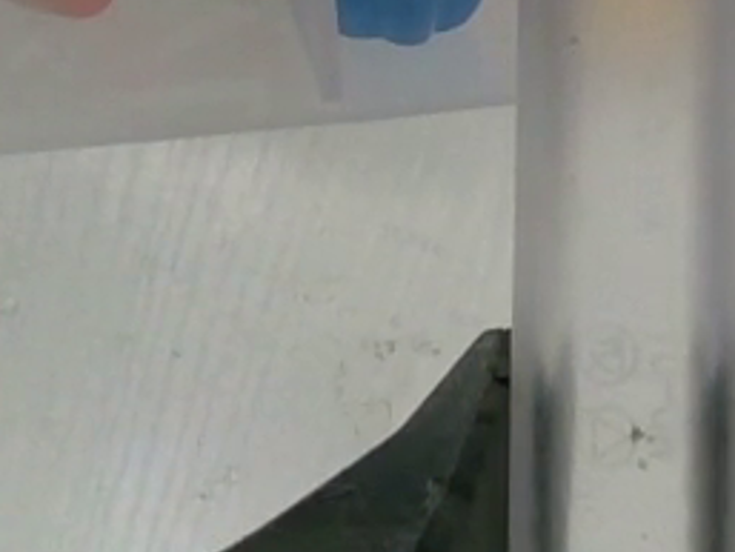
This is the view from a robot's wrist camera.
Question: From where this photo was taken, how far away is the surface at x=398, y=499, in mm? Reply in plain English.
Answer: 94 mm.

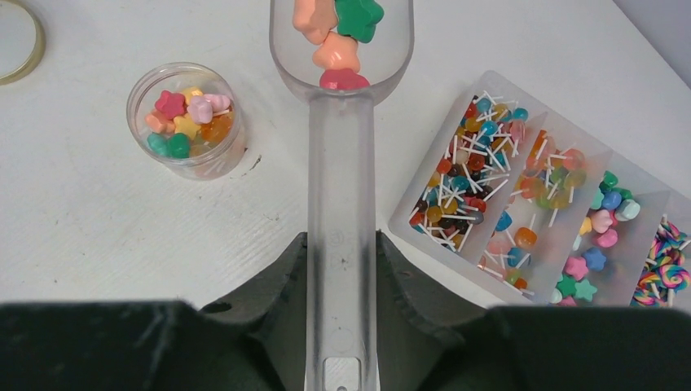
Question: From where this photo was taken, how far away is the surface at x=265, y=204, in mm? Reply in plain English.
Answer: 326 mm.

